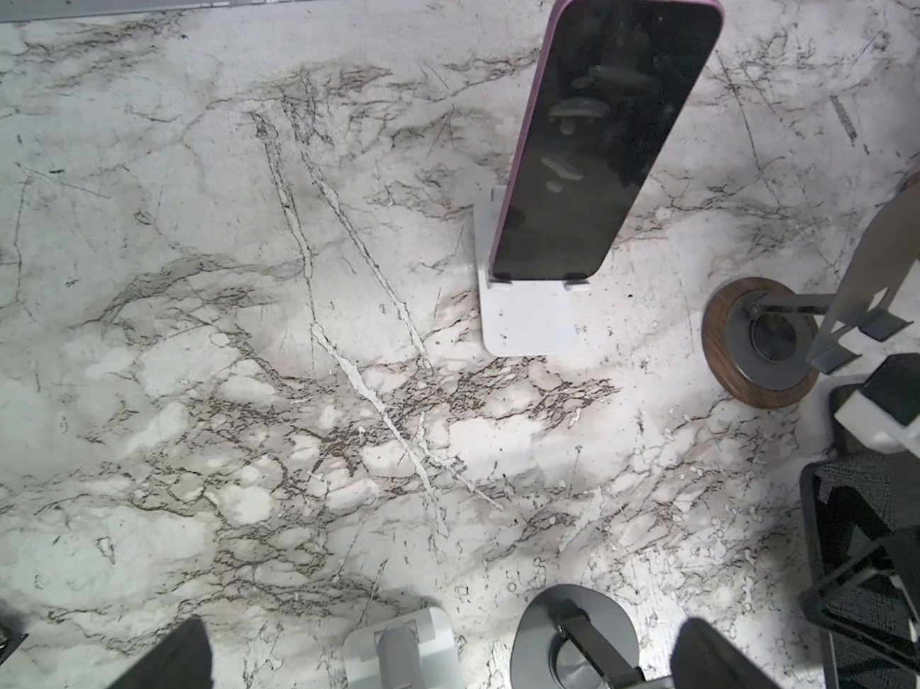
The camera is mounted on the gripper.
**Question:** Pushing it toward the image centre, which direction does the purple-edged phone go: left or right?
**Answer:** left

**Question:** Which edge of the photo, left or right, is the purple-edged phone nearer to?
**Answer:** right

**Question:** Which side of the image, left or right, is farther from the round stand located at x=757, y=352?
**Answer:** left

